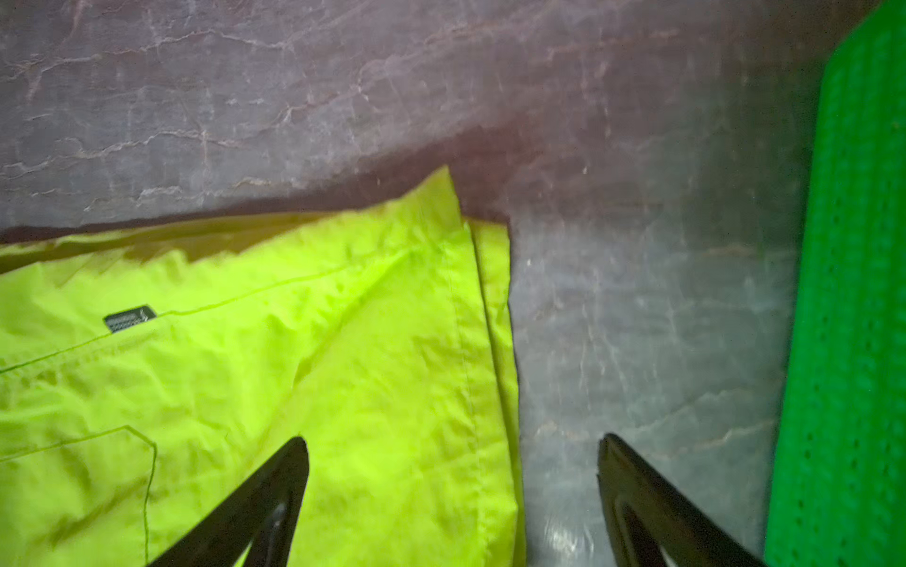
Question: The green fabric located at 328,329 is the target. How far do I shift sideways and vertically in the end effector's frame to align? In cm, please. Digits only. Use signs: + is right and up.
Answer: (-7.4, -3.2)

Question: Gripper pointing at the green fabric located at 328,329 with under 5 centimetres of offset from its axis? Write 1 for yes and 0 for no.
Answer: 0

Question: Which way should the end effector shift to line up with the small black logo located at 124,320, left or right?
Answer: left

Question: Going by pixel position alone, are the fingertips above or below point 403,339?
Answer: below

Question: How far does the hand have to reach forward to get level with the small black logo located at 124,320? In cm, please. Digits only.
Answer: 11.8

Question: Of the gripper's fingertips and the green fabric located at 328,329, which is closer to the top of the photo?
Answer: the green fabric located at 328,329

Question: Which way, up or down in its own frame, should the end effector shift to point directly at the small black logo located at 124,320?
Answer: down

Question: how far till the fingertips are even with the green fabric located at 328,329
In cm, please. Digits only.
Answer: 10.5

